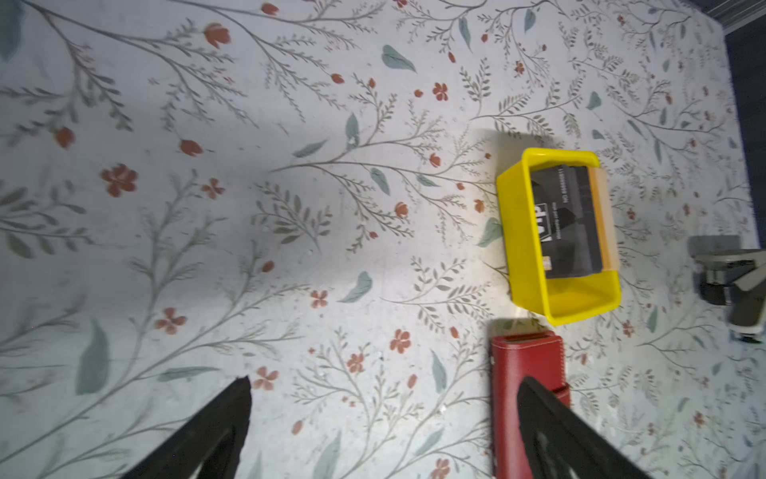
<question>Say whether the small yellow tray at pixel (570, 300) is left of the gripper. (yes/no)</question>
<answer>No.</answer>
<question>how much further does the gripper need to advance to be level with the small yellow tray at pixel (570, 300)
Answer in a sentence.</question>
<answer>The remaining forward travel before the fingers are even with the small yellow tray at pixel (570, 300) is 122 millimetres.</answer>
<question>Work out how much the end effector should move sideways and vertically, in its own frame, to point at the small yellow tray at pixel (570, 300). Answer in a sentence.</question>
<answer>To line the gripper up with the small yellow tray at pixel (570, 300) in its own frame, it should move 163 millimetres right and 60 millimetres down.</answer>
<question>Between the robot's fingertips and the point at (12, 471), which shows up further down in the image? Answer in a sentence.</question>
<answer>In the image, the point at (12, 471) appears further down.</answer>
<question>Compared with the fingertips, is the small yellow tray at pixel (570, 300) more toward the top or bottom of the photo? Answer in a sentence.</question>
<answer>The small yellow tray at pixel (570, 300) is closer to the top edge than the fingertips.</answer>
